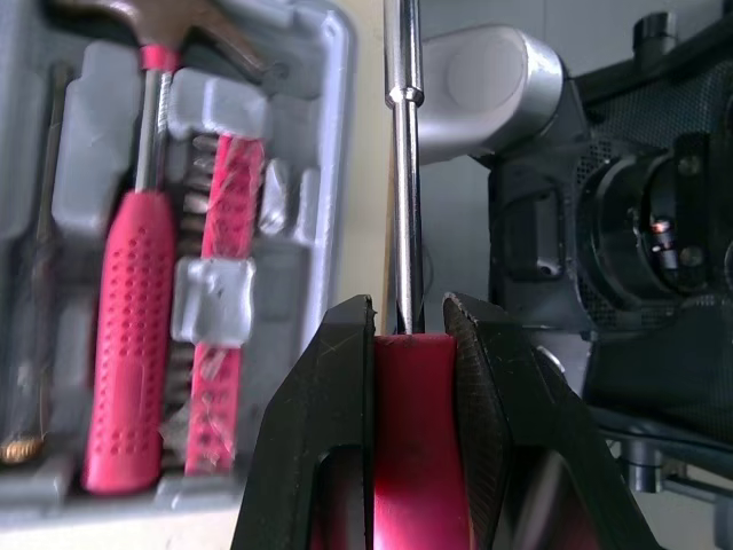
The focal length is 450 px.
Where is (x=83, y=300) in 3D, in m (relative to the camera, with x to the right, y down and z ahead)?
(-0.096, 0.010, 0.151)

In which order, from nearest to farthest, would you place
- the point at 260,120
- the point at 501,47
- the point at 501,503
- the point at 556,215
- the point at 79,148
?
the point at 501,503 → the point at 79,148 → the point at 260,120 → the point at 556,215 → the point at 501,47

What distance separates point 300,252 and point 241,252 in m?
0.025

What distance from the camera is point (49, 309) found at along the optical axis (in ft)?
0.479

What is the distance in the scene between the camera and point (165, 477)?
0.506 feet

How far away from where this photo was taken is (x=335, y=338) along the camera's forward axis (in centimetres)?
7.6

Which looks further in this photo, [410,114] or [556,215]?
[556,215]

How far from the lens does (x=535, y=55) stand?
0.993 ft

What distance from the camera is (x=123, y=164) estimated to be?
15.3 centimetres

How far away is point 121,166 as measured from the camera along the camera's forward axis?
153mm

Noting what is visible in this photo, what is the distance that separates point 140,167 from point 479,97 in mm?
246

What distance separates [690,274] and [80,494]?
280 millimetres

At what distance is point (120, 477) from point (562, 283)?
0.248m

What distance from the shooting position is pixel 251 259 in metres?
0.167

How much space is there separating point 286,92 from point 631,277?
0.685 ft

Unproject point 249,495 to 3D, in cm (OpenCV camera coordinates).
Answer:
(-1.5, 2.8, 5.6)

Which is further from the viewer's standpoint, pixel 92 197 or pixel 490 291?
pixel 490 291

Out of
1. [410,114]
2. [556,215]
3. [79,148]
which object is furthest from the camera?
[556,215]

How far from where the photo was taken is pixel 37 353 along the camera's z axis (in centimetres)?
14.3

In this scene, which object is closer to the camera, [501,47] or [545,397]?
[545,397]

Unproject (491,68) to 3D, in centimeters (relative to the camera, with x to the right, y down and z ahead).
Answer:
(8.8, -14.3, 31.6)

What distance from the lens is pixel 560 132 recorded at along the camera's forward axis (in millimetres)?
322
